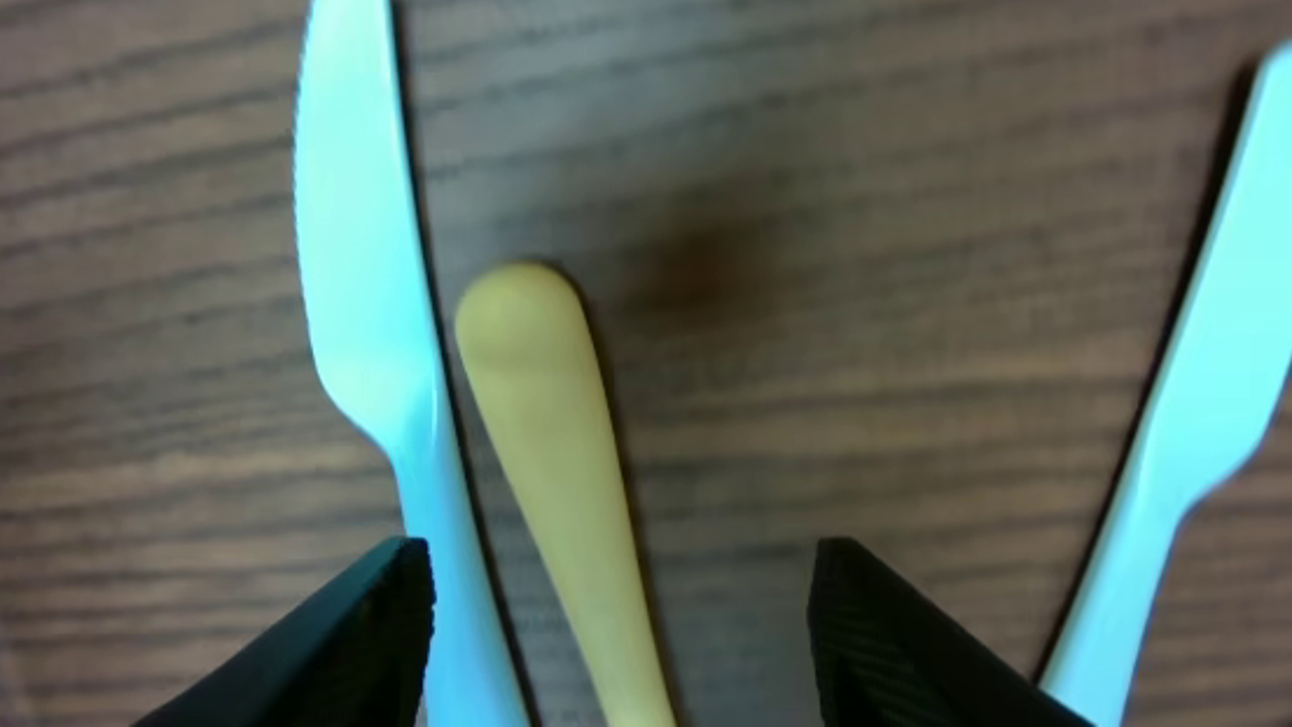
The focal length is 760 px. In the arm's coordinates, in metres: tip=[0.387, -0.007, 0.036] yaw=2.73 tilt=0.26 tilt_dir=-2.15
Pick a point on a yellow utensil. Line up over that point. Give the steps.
Yellow utensil: at (524, 328)
Going straight down, the gripper lands at: (597, 453)
Error right in the image ≈ -0.012 m
Error up in the image ≈ 0.023 m
Image right, in the arm's axes = (cos(yaw), sin(yaw)) = (cos(2.73), sin(2.73)) = (-0.916, 0.400)
Image up, in the arm's axes = (-sin(yaw), cos(yaw)) = (-0.400, -0.916)
Move = error right × image right + error up × image up = -0.012 × (-0.916, 0.400) + 0.023 × (-0.400, -0.916) = (0.002, -0.026) m
Target = tip + move = (0.387, -0.007) + (0.002, -0.026) = (0.389, -0.033) m
Length of the move = √(0.002² + (-0.026)²) = 0.026 m
Already lined up (within 0.02 m)? 0.026 ≥ 0.02, so no
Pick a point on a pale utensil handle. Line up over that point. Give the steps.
Pale utensil handle: at (470, 690)
Going straight down, the gripper lands at: (597, 453)
Error right in the image ≈ -0.024 m
Error up in the image ≈ -0.048 m
Image right, in the arm's axes = (cos(yaw), sin(yaw)) = (cos(2.73), sin(2.73)) = (-0.916, 0.400)
Image up, in the arm's axes = (-sin(yaw), cos(yaw)) = (-0.400, -0.916)
Move = error right × image right + error up × image up = -0.024 × (-0.916, 0.400) + (-0.048) × (-0.400, -0.916) = (0.041, 0.034) m
Target = tip + move = (0.387, -0.007) + (0.041, 0.034) = (0.428, 0.027) m
Length of the move = √(0.041² + 0.034²) = 0.053 m
Already lined up (within 0.02 m)? 0.053 ≥ 0.02, so no
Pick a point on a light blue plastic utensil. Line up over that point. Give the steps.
Light blue plastic utensil: at (1218, 384)
Going straight down, the gripper lands at: (597, 453)
Error right in the image ≈ 0.114 m
Error up in the image ≈ 0.014 m
Image right, in the arm's axes = (cos(yaw), sin(yaw)) = (cos(2.73), sin(2.73)) = (-0.916, 0.400)
Image up, in the arm's axes = (-sin(yaw), cos(yaw)) = (-0.400, -0.916)
Move = error right × image right + error up × image up = 0.114 × (-0.916, 0.400) + 0.014 × (-0.400, -0.916) = (-0.110, 0.033) m
Target = tip + move = (0.387, -0.007) + (-0.110, 0.033) = (0.277, 0.026) m
Length of the move = √((-0.110)² + 0.033²) = 0.115 m
Already lined up (within 0.02 m)? 0.115 ≥ 0.02, so no
